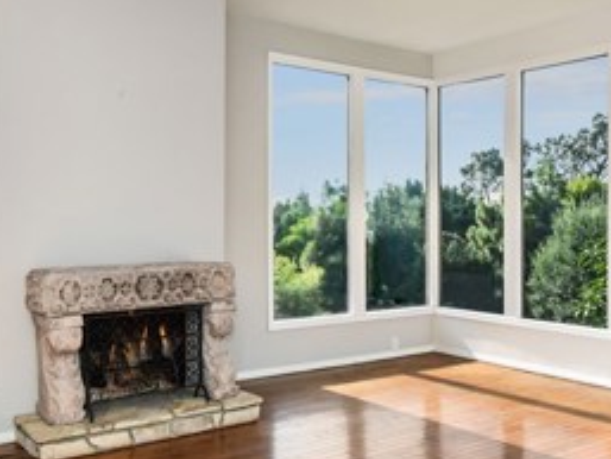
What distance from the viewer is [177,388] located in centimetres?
526

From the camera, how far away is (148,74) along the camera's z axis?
5106 millimetres

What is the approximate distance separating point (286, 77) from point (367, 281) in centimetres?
208

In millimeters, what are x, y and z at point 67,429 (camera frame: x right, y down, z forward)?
(-1349, 1122, 4476)

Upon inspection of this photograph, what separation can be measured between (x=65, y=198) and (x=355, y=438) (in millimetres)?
2338

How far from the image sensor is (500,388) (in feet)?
19.8

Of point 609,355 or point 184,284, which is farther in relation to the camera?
point 609,355

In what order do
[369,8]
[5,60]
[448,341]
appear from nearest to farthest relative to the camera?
[5,60]
[369,8]
[448,341]

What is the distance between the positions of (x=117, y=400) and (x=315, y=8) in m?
3.31

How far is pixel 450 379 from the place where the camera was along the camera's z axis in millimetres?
6372

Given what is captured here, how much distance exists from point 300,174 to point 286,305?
45.2 inches

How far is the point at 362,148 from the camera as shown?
7060 millimetres

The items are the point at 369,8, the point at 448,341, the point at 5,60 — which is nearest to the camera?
the point at 5,60

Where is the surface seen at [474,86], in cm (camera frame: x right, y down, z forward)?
(164, -139, 720)

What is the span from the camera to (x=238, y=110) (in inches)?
246

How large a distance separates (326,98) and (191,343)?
272 centimetres

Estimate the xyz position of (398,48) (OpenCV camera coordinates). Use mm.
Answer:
(914, -1782, 7270)

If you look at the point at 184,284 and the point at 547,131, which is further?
the point at 547,131

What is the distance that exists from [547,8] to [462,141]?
1752 millimetres

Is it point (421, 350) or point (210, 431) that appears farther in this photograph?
point (421, 350)

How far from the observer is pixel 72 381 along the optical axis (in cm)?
459

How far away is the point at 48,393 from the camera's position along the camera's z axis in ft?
15.0

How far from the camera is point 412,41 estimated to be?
7035 mm
